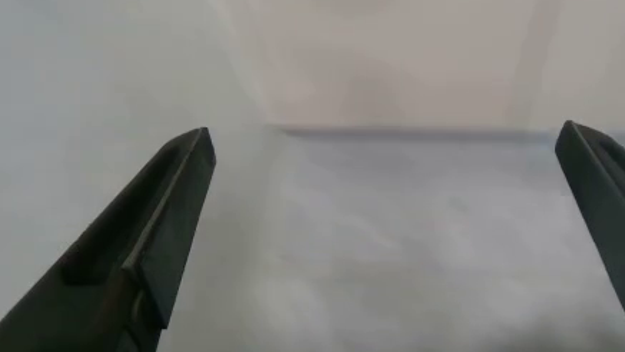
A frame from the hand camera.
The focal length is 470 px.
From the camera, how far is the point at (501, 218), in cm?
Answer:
83.3 cm
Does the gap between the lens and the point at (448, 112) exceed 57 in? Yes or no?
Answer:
no
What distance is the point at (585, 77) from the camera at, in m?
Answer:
0.644 m
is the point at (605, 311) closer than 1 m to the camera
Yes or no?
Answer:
yes
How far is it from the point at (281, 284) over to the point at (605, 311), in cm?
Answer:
54.0 cm
